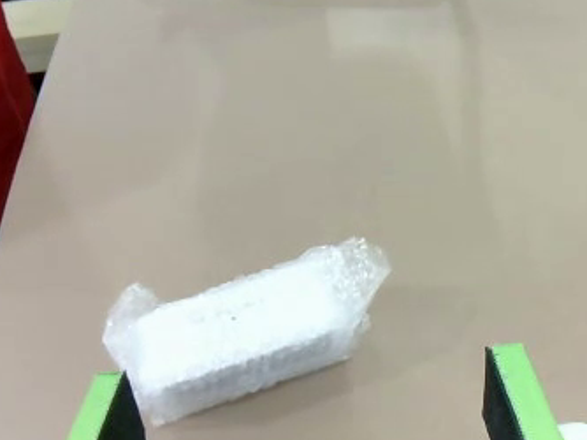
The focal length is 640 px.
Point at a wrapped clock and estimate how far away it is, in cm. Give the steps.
Pixel: (246, 330)
Opposite edges: (119, 365), (389, 269)
Size in the image = √((389 − 119)² + (365 − 269)²) = 287 px
Physical size ≈ 17.7 cm
Distance from the camera = focal length × physical size / size in the image = 640 × 17.7 / 287 = 39.5 cm
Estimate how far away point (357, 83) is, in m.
0.574
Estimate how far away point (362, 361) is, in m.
0.447
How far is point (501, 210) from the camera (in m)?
0.504
